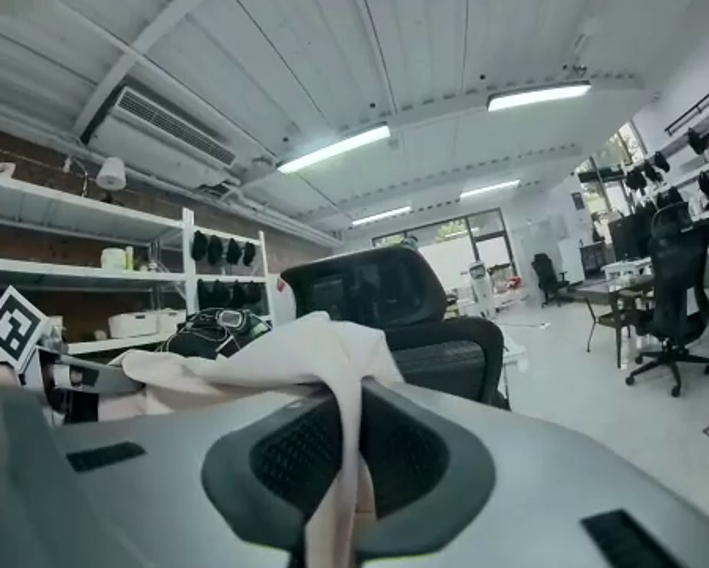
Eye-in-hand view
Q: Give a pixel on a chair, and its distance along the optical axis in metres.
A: 394,303, 0.44 m
